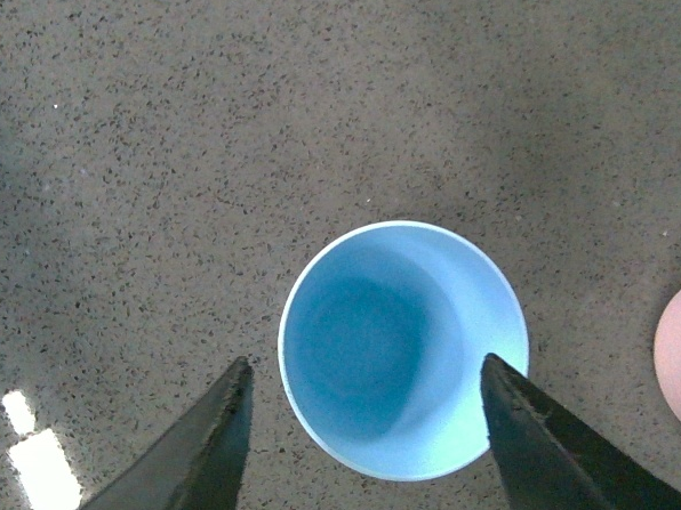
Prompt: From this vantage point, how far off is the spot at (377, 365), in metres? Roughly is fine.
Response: It's 0.22 metres away.

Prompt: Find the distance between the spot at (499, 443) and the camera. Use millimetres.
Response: I'd estimate 90 millimetres.

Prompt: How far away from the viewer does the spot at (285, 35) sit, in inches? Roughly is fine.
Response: That's 10 inches.

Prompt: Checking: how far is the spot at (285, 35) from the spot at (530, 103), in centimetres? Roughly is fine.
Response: Straight line: 14 centimetres.

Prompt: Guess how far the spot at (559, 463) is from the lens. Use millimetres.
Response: That's 71 millimetres.

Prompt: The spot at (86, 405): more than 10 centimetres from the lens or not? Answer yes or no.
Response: yes

